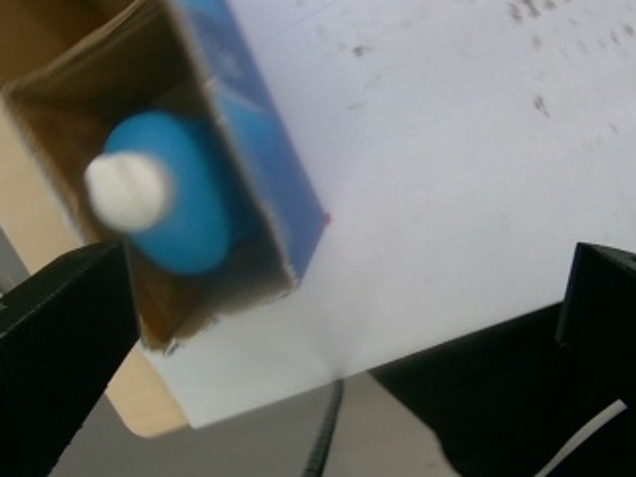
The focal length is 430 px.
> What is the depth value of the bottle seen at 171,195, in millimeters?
Around 190 mm.
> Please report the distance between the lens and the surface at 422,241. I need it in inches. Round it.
The depth is 15 in.
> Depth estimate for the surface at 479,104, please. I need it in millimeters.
Around 341 mm.
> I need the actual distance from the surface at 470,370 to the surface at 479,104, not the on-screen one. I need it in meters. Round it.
0.32 m or so.
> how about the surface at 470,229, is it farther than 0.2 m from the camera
yes
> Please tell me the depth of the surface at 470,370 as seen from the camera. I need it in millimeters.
Its depth is about 520 mm.
